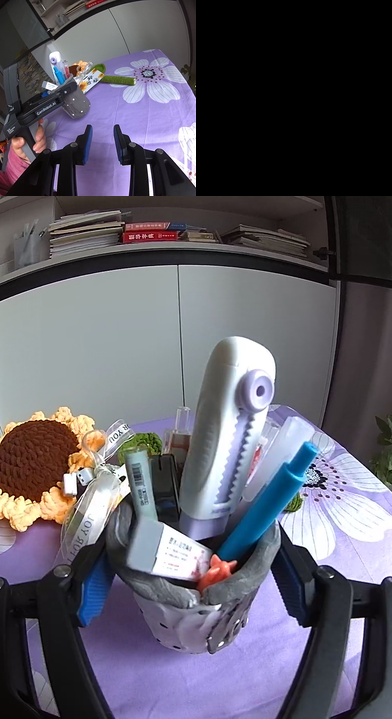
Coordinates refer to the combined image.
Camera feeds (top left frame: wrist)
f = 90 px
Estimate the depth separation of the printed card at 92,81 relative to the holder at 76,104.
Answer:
~122 millimetres
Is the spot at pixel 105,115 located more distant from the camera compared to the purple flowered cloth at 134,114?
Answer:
yes
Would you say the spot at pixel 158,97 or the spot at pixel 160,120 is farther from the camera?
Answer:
the spot at pixel 158,97
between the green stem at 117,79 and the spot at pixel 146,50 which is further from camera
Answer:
the spot at pixel 146,50
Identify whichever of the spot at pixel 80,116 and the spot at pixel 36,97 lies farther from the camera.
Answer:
the spot at pixel 80,116
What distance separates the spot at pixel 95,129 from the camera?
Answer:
~212 millimetres
